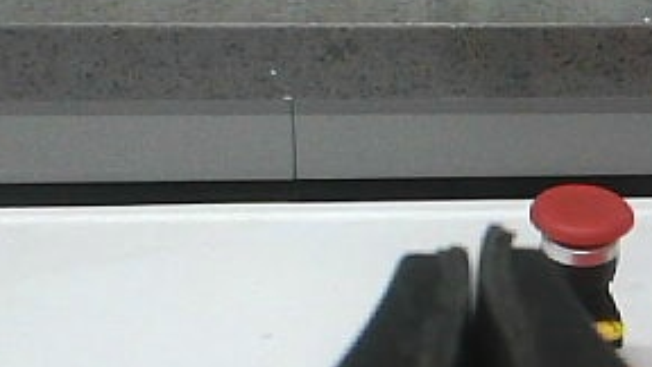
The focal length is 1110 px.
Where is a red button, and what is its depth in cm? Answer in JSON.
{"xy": [582, 216], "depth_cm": 40.9}
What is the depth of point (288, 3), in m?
0.570
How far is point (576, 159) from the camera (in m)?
0.585
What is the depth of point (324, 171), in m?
0.579
